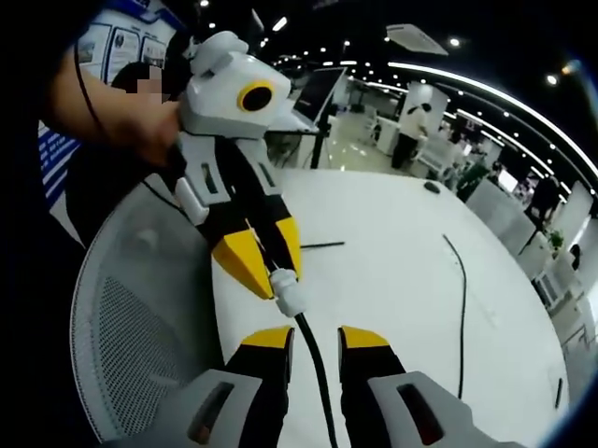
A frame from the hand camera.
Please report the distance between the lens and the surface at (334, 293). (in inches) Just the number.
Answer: 13.1
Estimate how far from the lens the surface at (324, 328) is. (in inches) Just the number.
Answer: 11.0
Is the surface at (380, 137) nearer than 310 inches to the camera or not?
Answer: Yes.
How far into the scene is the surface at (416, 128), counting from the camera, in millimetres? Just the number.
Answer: 2708
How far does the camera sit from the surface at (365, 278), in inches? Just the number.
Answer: 14.5
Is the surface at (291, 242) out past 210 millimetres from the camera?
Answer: No.
